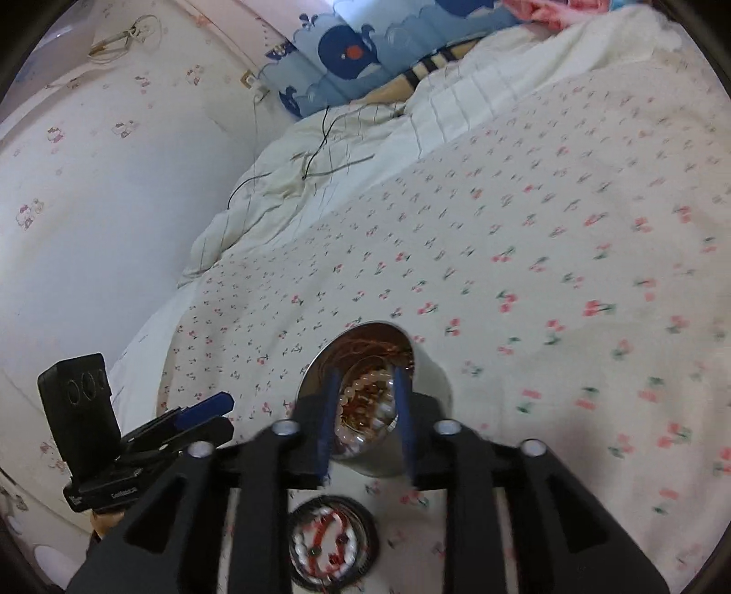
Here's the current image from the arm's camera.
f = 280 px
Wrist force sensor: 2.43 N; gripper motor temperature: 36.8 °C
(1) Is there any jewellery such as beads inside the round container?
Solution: Yes, there is.
(2) What is the true 3D distance from pixel 279,416 to pixel 317,333? Reply in plain English.
Solution: Just about 10.1 cm.
(3) Pixel 270,210 or pixel 279,416: which one is farther away from the camera? Reply in plain English.
Solution: I think pixel 270,210.
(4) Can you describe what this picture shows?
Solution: A gripper with dark fingers is over a bed with a printed sheet, where an open round container holding beads lies on its side near a dark ring-shaped object.
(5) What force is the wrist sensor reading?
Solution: 2.43 N
(6) The tin at 432,370 — depth? Reply in plain English.
Solution: About 16.4 cm from the camera.
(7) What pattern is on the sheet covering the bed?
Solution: It has a scattered print of small red cherries with green leaves on a pale background.
(8) How far is pixel 208,433 to the tin at 432,370? Reply in plain English.
Solution: Around 14.9 cm, point to point.
